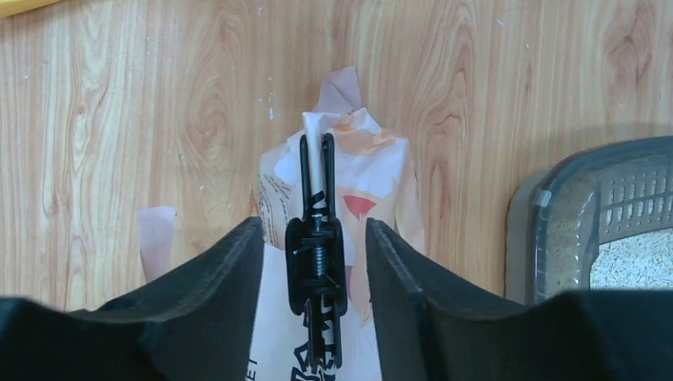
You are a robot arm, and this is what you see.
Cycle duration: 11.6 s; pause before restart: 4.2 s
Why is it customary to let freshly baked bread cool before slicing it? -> Cooling allows the crumb to set, so that the bread slices cleanly and does not become gummy.
What's the z-distance of the black clip @ (x=316, y=240) from the camera? -> 15.8 centimetres
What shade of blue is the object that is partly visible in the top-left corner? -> It is not blue; it is yellow.
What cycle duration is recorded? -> 11.6 s
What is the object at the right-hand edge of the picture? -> It is a dark grey plastic container with a slotted side.
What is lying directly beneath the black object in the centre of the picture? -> A crumpled, printed wrapper or sheet.
